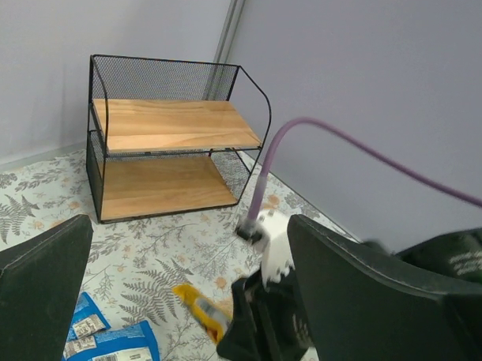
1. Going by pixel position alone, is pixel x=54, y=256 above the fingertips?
No.
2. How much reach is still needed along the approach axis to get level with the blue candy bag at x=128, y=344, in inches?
1.4 inches in the pointing direction.
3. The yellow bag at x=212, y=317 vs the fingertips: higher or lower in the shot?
The yellow bag at x=212, y=317 is lower in the shot.
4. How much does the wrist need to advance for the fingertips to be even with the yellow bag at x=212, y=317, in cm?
4.9 centimetres along the approach axis.
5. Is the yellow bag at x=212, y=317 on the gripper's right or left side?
Looks like right.
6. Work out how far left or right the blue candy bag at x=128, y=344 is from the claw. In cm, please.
Something like 8.9 centimetres to the left.
